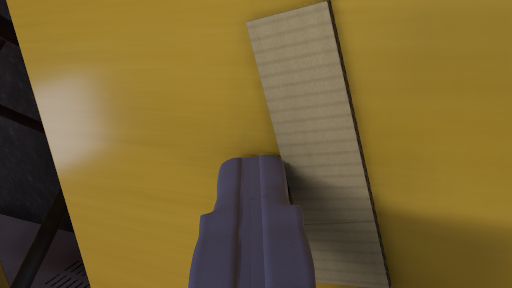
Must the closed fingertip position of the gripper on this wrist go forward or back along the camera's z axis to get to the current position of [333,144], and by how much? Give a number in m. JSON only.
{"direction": "back", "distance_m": 0.018}

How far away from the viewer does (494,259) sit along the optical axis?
0.140 meters

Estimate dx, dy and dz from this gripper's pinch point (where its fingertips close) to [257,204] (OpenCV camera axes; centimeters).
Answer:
(0.1, 0.5, -3.6)

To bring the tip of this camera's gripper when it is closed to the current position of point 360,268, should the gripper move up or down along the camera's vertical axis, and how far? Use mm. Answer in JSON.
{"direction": "down", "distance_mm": 30}

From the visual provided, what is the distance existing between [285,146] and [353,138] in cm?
2.4

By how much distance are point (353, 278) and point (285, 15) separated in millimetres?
91

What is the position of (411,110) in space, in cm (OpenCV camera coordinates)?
(4.4, -0.9, 13.6)

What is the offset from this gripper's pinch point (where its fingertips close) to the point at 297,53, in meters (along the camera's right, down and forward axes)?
(0.014, -0.039, -0.023)

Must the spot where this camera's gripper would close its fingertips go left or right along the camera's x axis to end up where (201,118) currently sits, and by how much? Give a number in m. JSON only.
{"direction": "left", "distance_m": 0.019}

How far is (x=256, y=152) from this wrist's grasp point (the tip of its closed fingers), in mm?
9

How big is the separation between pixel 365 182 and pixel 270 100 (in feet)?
0.130

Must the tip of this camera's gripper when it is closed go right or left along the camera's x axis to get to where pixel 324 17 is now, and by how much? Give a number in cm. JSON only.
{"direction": "right", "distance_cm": 2.0}

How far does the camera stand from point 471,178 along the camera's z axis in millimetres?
135

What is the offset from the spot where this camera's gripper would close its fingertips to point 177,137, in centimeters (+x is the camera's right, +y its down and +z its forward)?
(-3.0, -1.5, 1.9)

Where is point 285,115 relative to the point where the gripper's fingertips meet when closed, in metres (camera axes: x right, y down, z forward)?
(0.011, -0.021, -0.013)

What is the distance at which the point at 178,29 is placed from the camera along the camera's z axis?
0.167m

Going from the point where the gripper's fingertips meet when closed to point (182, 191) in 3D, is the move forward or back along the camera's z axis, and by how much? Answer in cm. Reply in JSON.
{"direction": "forward", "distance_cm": 2.9}

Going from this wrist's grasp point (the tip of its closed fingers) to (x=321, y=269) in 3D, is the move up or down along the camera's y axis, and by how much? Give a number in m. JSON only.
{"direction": "down", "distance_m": 0.033}

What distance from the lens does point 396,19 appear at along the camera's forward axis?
0.424 feet

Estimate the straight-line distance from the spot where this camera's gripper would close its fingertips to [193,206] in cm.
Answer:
4.0
